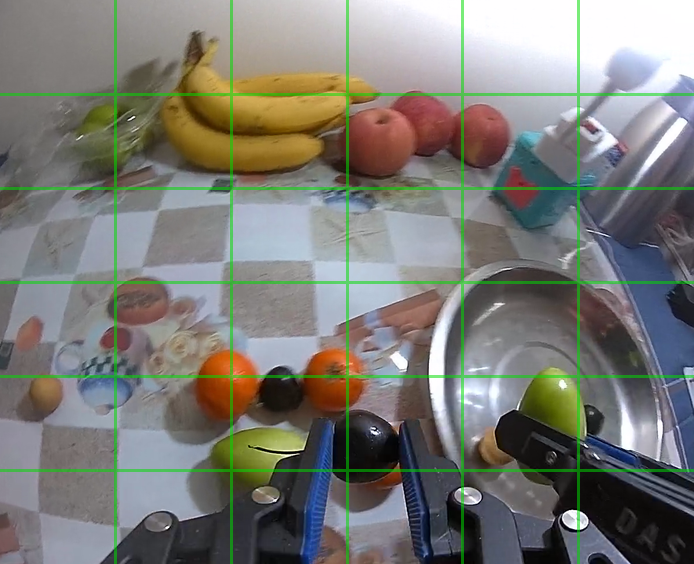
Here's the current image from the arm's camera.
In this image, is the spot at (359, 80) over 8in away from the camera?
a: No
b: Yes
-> b
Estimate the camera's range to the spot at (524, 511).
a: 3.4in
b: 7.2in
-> b
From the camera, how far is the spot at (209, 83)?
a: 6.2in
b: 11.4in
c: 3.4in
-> b
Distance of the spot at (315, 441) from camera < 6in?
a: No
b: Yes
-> b
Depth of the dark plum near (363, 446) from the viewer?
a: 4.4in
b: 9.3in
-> a
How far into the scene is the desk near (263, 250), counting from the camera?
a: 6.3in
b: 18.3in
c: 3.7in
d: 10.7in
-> d
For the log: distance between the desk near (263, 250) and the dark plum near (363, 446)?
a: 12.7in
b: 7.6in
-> b
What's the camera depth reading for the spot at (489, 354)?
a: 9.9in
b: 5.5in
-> a
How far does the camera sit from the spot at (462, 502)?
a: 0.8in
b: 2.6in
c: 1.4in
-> b
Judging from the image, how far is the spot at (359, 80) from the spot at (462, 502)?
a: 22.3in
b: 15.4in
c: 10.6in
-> b
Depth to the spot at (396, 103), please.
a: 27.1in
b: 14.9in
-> b
